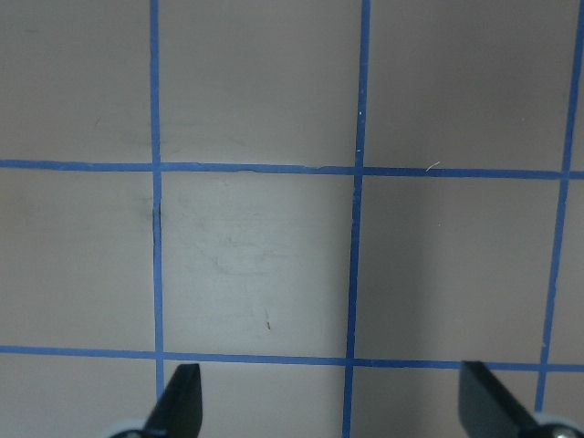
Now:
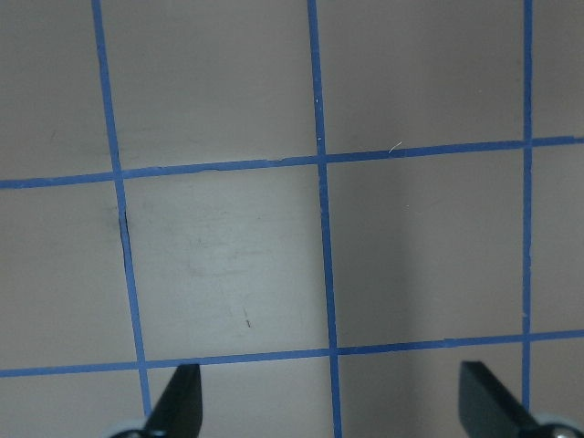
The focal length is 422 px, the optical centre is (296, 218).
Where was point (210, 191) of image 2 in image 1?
[245, 191]
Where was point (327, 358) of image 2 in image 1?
[342, 367]
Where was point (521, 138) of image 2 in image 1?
[559, 169]
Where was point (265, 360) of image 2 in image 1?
[281, 364]
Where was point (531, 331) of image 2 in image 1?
[549, 362]
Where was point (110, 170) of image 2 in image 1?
[150, 161]
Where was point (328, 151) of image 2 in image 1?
[365, 164]
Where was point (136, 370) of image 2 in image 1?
[153, 360]
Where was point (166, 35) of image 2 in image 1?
[219, 34]
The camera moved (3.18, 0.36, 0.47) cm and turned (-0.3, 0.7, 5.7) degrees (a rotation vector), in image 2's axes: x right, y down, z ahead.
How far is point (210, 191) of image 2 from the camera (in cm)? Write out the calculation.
Match in image 1: (245, 191)
Lens distortion: small
With the camera's turn undone = (245, 191) rotated by (0.3, -0.7, -5.7) degrees = (237, 194)
Shift in x = 237 - 210 = 27 px
Pixels from centre = 237 - 296 = -59 px
Depth = (focal length * move right - pixels from centre * move ahead) / shift = (422 * 3.18 - (-59) * 0.47) / 27 = (1341.96 - (-27.73)) / 27 = 1369.69 / 27 = 50.7 cm
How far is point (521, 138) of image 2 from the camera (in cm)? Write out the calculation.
Match in image 1: (559, 169)
Lens distortion: small
With the camera's turn undone = (559, 169) rotated by (0.3, -0.7, -5.7) degrees = (546, 142)
Shift in x = 546 - 521 = 25 px
Pixels from centre = 546 - 296 = 250 px
Depth = (focal length * move right - pixels from centre * move ahead) / shift = (422 * 3.18 - 250 * 0.47) / 25 = (1341.96 - 117.5) / 25 = 1224.46 / 25 = 49.0 cm
